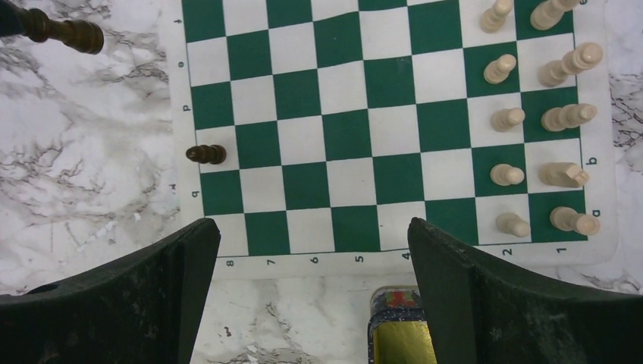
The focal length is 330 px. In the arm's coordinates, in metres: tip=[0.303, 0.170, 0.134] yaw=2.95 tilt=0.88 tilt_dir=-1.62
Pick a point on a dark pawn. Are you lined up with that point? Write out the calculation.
Dark pawn: at (204, 155)
Where the gripper would land if lowered vertically: (343, 207)
Offset right in the picture: about -0.101 m
Offset up in the picture: about 0.043 m
Picture right, in the arm's axes = (cos(yaw), sin(yaw)) = (cos(2.95), sin(2.95)) = (-0.982, 0.190)
Picture up, in the arm's axes = (-sin(yaw), cos(yaw)) = (-0.190, -0.982)
Move = offset right * picture right + offset up * picture up = -0.101 * (-0.982, 0.190) + 0.043 * (-0.190, -0.982) = (0.091, -0.061) m
Goal = tip + move = (0.303, 0.170) + (0.091, -0.061) = (0.394, 0.109) m
Length of the move = sqrt(0.091^2 + (-0.061)^2) = 0.110 m
Lined up (within 0.02 m)? 0.110 >= 0.02, so no
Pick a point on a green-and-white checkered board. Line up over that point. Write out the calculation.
Green-and-white checkered board: at (340, 95)
Where the gripper would land if lowered vertically: (343, 207)
Offset right in the picture: about 0.000 m
Offset up in the picture: about 0.089 m
Picture right, in the arm's axes = (cos(yaw), sin(yaw)) = (cos(2.95), sin(2.95)) = (-0.982, 0.190)
Picture up, in the arm's axes = (-sin(yaw), cos(yaw)) = (-0.190, -0.982)
Move = offset right * picture right + offset up * picture up = 0.000 * (-0.982, 0.190) + 0.089 * (-0.190, -0.982) = (-0.017, -0.087) m
Goal = tip + move = (0.303, 0.170) + (-0.017, -0.087) = (0.286, 0.083) m
Length of the move = sqrt((-0.017)^2 + (-0.087)^2) = 0.089 m
Lined up to begin with (within 0.02 m)? 0.089 >= 0.02, so no
